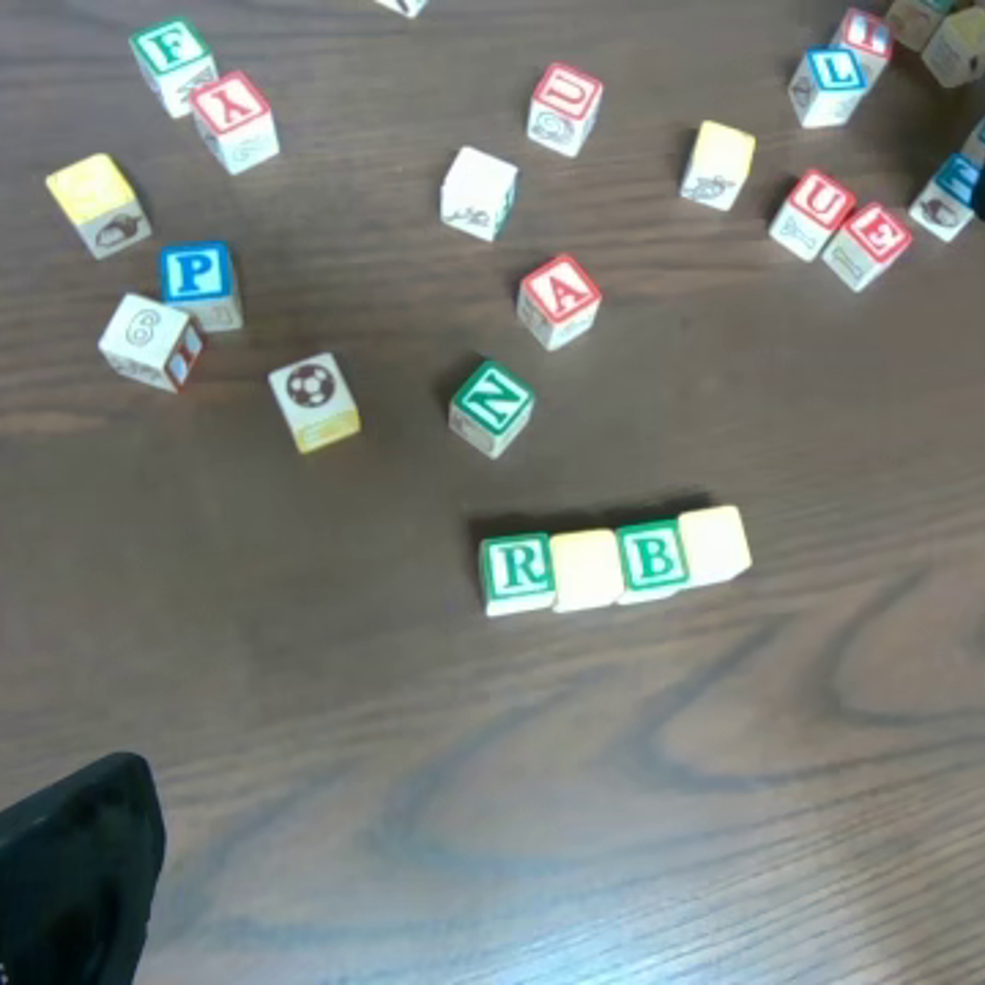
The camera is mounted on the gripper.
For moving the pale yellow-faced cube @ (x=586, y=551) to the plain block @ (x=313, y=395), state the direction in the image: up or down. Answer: Up.
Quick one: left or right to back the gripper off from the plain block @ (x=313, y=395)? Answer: Right.
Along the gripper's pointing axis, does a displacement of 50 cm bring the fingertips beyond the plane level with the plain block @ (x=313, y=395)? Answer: Yes.
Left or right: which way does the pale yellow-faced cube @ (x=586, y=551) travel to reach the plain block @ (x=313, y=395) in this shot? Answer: Left.
